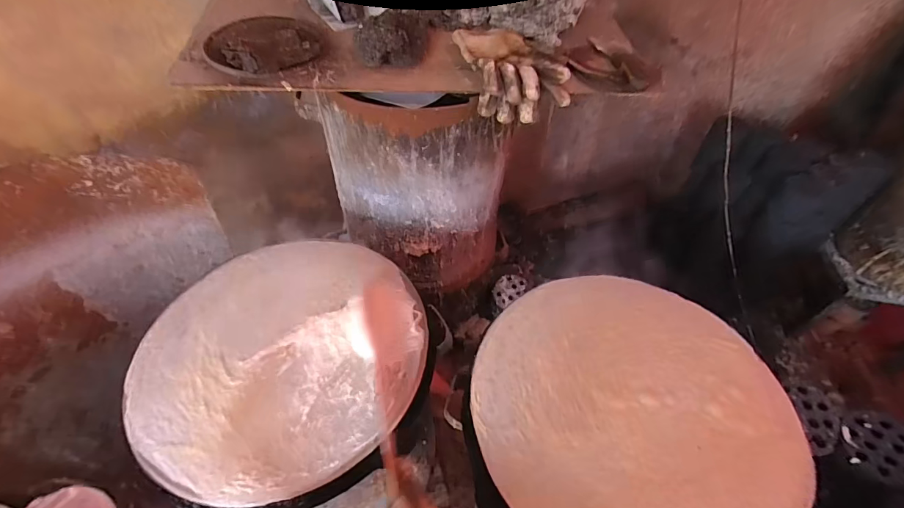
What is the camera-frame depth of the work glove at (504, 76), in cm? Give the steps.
Opposite edges: (452, 33), (570, 103)
Real span across the view: about 20.7 cm
Apparent span = sqrt((570 - 452)^2 + (103 - 33)^2) = 137 px
Focal length: about 410 px
Depth = focal length * real span / apparent span = 410 * 20.7 / 137 = 61.9 cm
